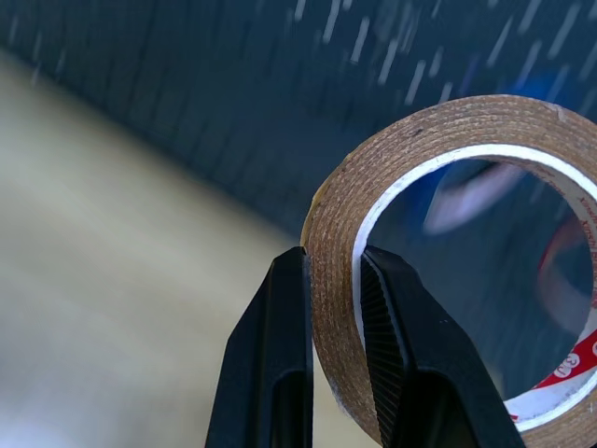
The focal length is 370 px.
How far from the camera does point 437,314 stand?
6.9cm

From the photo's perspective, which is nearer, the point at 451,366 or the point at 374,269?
the point at 451,366

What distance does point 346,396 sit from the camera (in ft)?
0.315

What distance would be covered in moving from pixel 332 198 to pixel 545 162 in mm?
60

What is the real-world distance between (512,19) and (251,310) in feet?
0.803

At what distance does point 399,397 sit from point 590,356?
8.1 centimetres

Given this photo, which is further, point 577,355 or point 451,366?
point 577,355

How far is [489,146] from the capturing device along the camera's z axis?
9.9 cm

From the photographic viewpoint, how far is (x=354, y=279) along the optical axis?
9.7 cm

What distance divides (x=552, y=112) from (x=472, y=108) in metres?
0.023

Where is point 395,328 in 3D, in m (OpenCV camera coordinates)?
(0.019, 0.019, 0.067)

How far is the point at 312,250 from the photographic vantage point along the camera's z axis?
9.8 centimetres

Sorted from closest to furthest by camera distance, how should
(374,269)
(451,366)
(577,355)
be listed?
(451,366) < (374,269) < (577,355)

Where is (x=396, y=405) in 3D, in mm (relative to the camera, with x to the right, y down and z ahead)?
(18, 32, 64)

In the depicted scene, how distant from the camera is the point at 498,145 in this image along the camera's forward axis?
0.327 ft

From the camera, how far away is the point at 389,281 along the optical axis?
0.264 ft

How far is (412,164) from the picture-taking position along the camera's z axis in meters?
0.099

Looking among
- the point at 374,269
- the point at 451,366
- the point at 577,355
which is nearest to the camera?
the point at 451,366

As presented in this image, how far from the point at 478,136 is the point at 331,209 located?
0.045 meters

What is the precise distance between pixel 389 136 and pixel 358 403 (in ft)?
0.234

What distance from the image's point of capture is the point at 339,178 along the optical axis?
9.9cm

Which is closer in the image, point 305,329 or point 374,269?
point 305,329

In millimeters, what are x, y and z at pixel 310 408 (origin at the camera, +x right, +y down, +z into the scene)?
(3, 30, 60)
